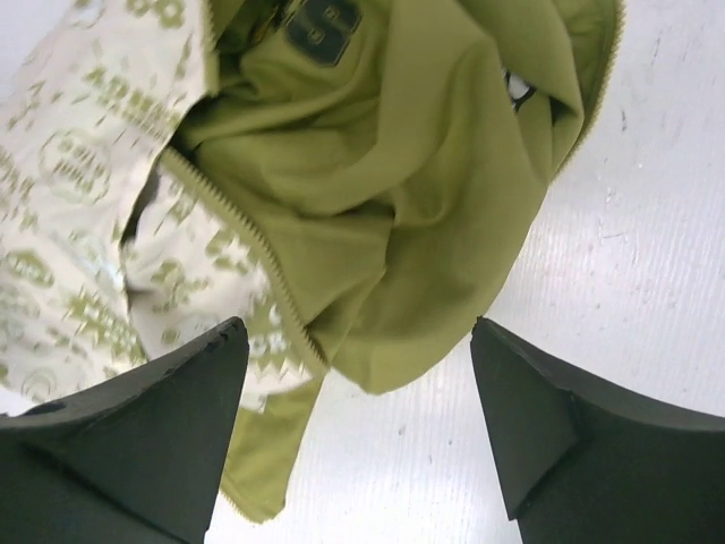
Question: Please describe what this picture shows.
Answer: The picture shows a crumpled olive green garment with a zipper and a pale, green-patterned fabric section.

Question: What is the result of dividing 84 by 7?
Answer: 12

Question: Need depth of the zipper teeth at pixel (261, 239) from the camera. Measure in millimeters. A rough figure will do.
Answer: 225 mm.

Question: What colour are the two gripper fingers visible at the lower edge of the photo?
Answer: Dark grey

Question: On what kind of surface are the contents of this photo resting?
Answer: They are resting on a white surface with small scuffs and marks.

